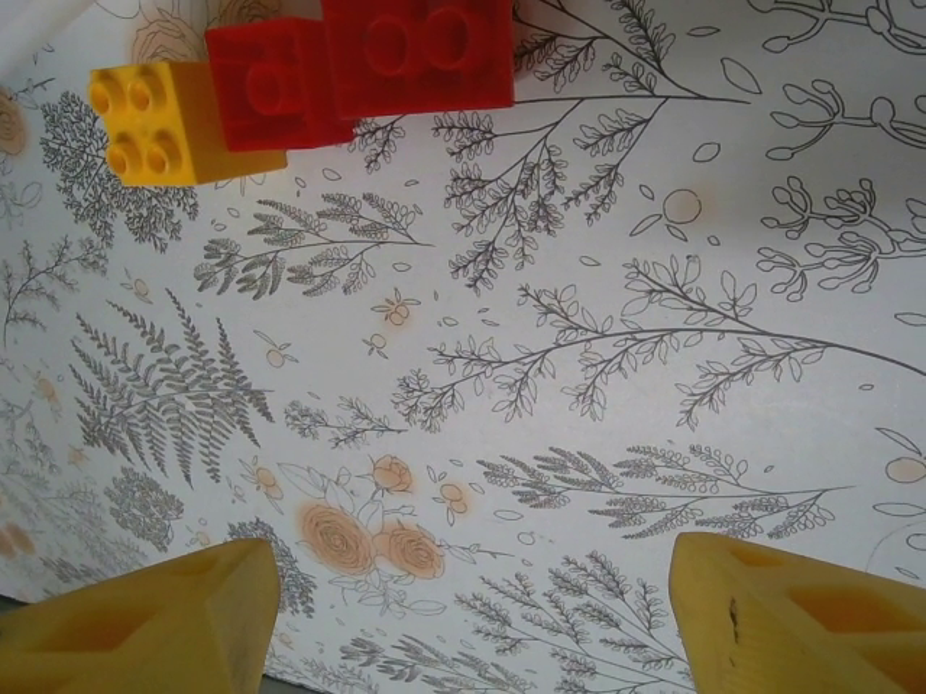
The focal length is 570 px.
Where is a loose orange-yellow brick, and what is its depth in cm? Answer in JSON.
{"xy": [152, 123], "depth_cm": 15.3}
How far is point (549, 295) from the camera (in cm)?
16.7
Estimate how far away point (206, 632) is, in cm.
7.0
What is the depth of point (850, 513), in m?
0.155
